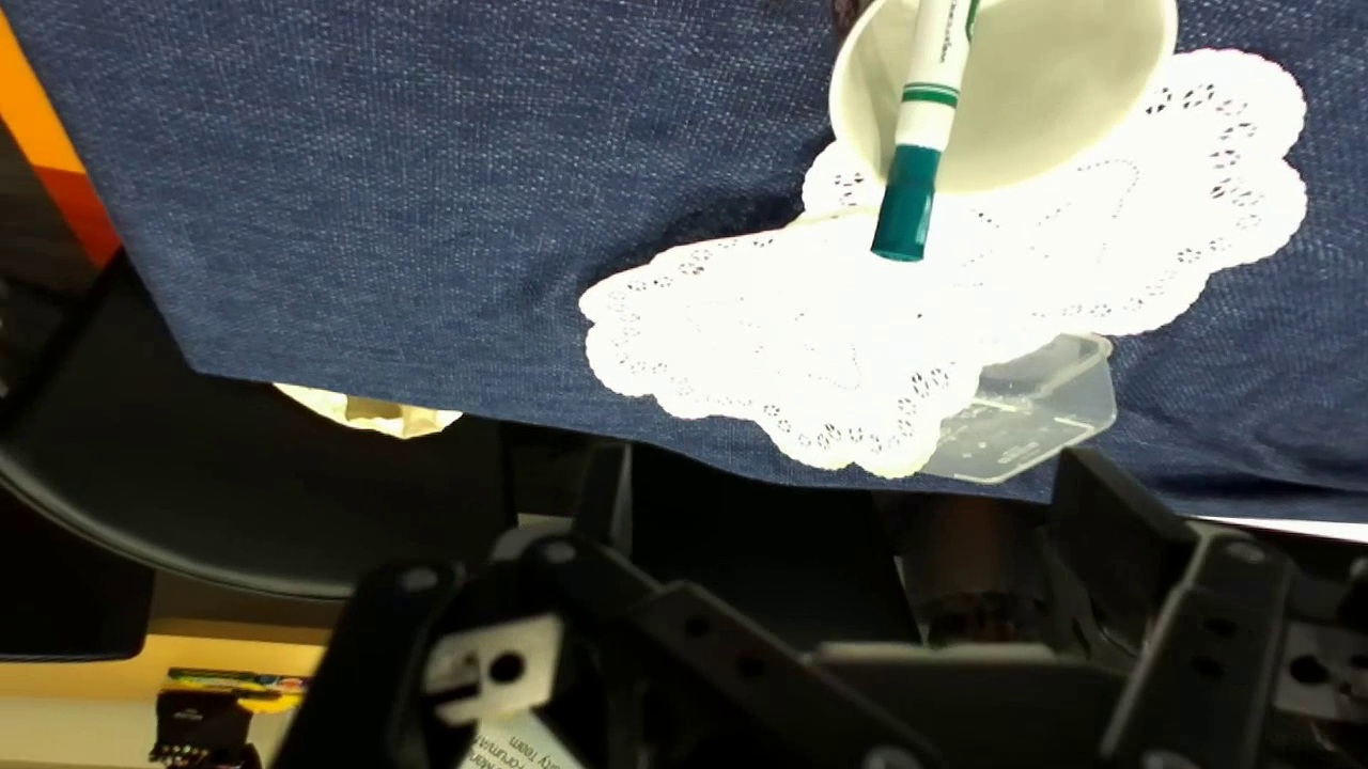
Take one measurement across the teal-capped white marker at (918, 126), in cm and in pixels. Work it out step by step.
True size ≈ 1.6 cm
Endpoints: (896, 122), (950, 133)
Size in the image = √((950 − 896)² + (133 − 122)²) = 55 px
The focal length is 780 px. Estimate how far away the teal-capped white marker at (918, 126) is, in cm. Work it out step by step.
Depth = focal length × true size / size in the image = 780 × 1.6 / 55 = 22.7 cm
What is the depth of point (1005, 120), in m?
0.256
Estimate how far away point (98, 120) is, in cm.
35.9
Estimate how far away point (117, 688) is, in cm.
179.5
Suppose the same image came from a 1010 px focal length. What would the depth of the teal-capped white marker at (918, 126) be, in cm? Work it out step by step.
Depth = focal length × true size / size in the image = 1010 × 1.6 / 55 = 29.4 cm
